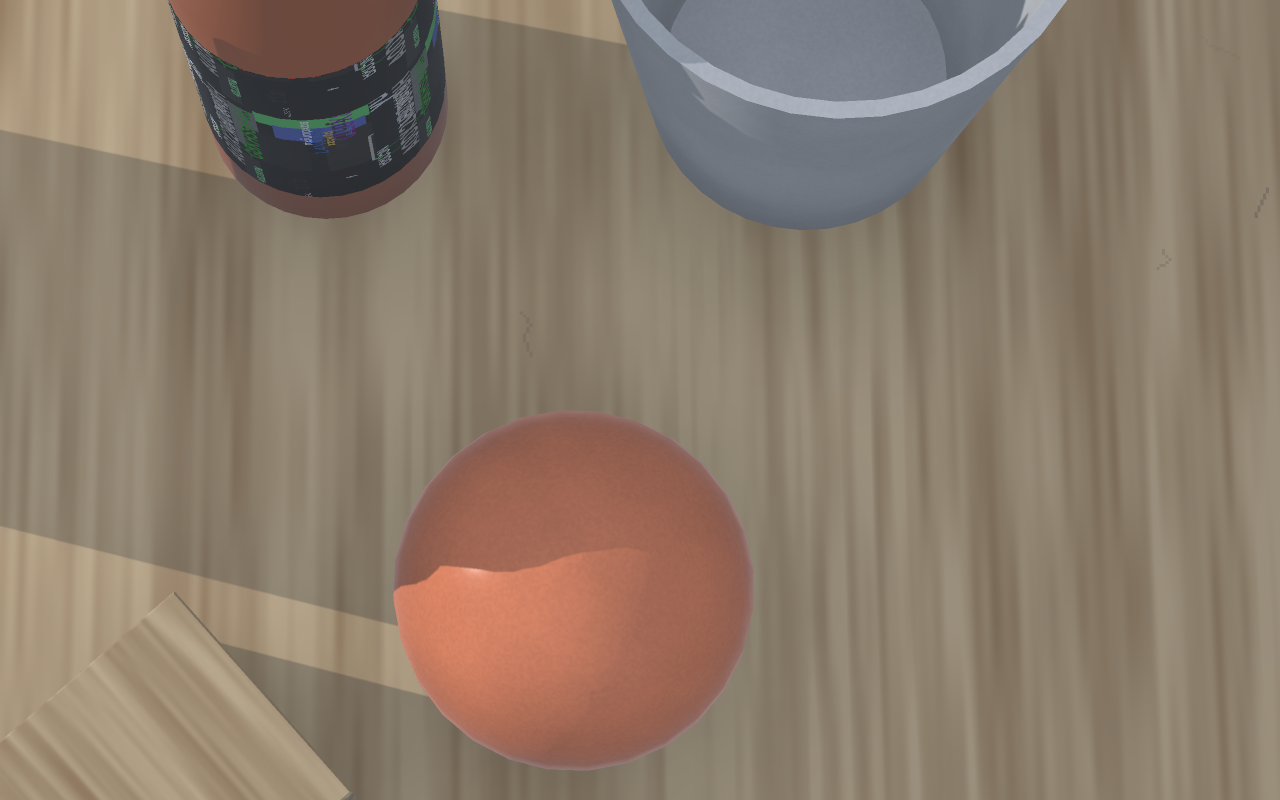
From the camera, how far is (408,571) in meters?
0.659

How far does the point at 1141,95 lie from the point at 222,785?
0.769 ft

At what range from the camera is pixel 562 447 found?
0.653 m

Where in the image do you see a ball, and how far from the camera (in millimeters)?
(573, 590), 640 millimeters

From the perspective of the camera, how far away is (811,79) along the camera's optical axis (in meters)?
0.728

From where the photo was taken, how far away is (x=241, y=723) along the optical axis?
0.650 meters

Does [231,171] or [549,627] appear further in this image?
[231,171]

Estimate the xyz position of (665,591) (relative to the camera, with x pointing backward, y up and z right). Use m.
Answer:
(-0.644, -0.034, 0.005)

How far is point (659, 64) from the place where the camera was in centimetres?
63.3

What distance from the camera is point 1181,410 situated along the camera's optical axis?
71.7 centimetres

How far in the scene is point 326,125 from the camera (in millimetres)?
667

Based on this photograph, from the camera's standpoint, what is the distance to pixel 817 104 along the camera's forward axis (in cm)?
61.4

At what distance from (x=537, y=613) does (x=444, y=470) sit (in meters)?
0.039

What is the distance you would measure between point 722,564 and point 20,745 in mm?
130

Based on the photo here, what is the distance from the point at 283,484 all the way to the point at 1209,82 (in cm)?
20.3

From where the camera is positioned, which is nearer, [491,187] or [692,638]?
[692,638]

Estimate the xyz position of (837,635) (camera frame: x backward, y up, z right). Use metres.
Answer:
(-0.705, -0.046, 0.038)
